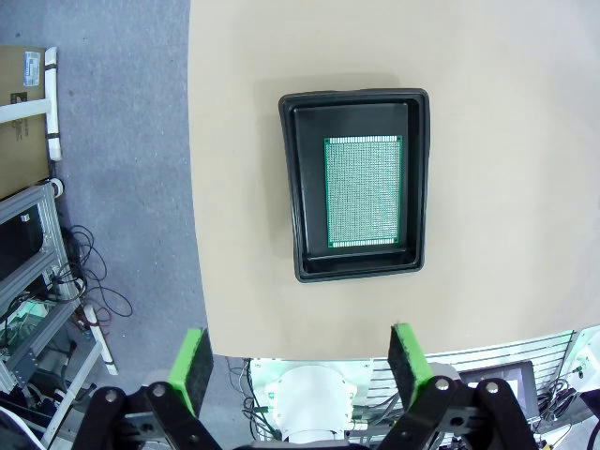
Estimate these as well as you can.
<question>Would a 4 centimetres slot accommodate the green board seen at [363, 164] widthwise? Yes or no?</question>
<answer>no</answer>
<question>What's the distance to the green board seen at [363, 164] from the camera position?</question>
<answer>13.3 inches</answer>
